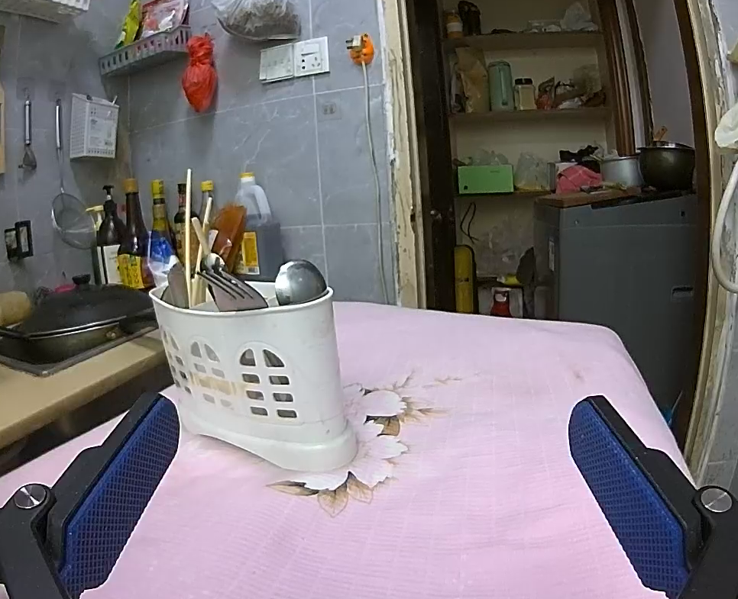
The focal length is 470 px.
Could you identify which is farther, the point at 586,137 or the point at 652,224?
the point at 586,137

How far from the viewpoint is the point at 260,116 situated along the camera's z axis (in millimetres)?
1013

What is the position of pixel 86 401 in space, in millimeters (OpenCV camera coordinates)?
(-334, 128, 478)

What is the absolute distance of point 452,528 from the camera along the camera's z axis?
0.258m

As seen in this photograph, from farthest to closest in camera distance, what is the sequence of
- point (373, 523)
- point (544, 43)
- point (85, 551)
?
point (544, 43) → point (373, 523) → point (85, 551)

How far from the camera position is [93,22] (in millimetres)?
938

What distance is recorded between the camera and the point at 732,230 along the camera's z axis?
2.481ft

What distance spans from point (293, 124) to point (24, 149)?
0.645 metres

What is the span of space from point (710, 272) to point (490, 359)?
2.329 feet

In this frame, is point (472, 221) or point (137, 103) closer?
point (137, 103)

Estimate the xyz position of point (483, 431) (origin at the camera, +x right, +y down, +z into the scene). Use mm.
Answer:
(94, 109, 368)

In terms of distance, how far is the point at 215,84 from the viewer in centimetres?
101.1

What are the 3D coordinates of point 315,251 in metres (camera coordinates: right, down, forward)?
(-0.122, -0.108, 1.054)

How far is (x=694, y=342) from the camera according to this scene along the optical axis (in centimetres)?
94.9

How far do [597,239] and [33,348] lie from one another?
1323mm

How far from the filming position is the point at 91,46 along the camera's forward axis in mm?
950

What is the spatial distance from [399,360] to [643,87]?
1817 mm

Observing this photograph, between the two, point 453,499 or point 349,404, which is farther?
point 349,404

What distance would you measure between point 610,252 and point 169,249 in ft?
3.770

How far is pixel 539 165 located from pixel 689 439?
146.9 cm

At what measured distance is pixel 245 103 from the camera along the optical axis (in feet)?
3.333

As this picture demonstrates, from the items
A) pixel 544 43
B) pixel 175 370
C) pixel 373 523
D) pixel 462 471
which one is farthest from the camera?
pixel 544 43

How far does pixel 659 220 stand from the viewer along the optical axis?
113.6cm
